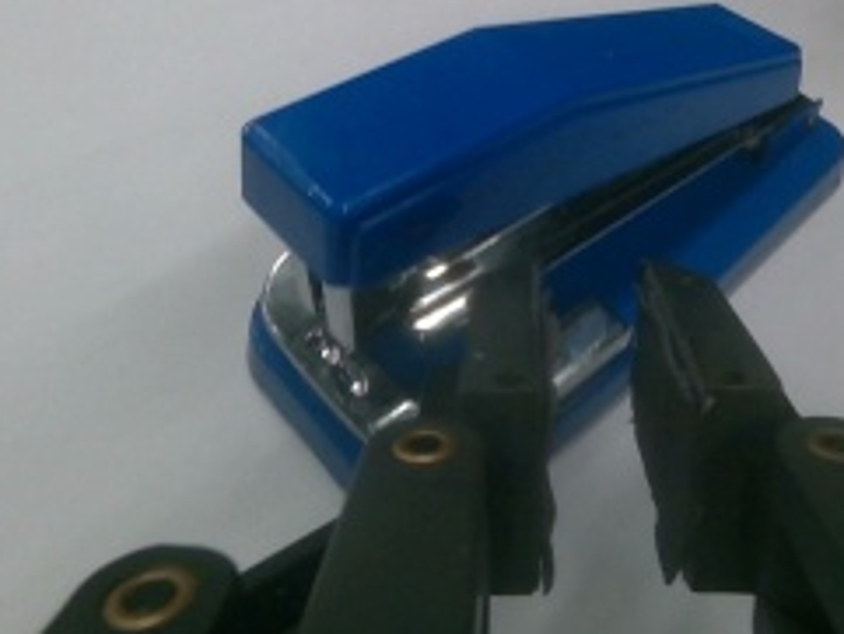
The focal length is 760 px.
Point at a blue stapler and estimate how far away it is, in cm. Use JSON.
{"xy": [579, 148], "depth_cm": 11.3}
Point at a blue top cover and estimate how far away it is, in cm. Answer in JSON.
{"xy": [495, 124], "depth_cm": 10.2}
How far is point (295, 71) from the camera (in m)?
0.197
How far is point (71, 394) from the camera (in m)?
0.134
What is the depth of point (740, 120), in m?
0.149
